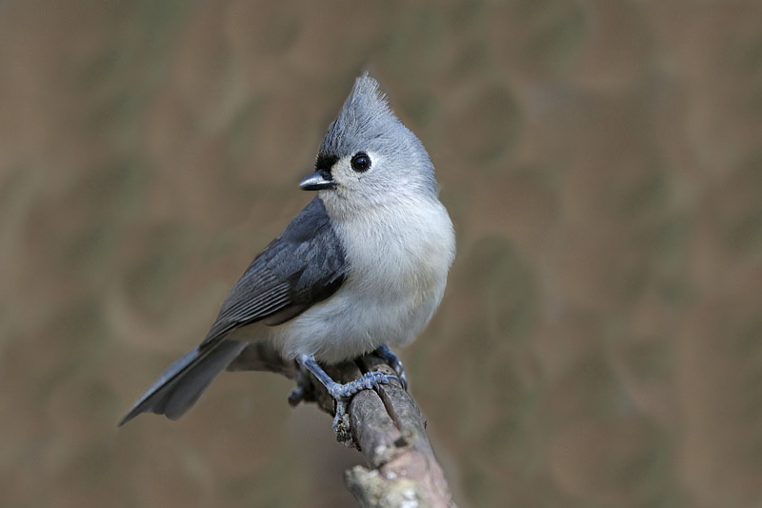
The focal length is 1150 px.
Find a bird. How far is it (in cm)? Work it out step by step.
Pixel: (336, 263)
Opposite edges: (122, 423), (425, 149)
Span in the image = sqrt((425 - 122)^2 + (423 - 149)^2) = 409 px
Physical span ≈ 13.3 cm
Distance = focal length * physical span / span in the image = 1150 * 13.3 / 409 = 37.4 cm
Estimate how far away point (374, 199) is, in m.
0.370
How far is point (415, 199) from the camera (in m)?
0.374
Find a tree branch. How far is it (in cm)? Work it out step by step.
Pixel: (370, 432)
Opposite edges: (256, 342), (452, 504)
Span in the image = sqrt((452 - 256)^2 + (504 - 342)^2) = 254 px
Physical span ≈ 6.8 cm
Distance = focal length * physical span / span in the image = 1150 * 6.8 / 254 = 30.8 cm
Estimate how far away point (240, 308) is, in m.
0.386
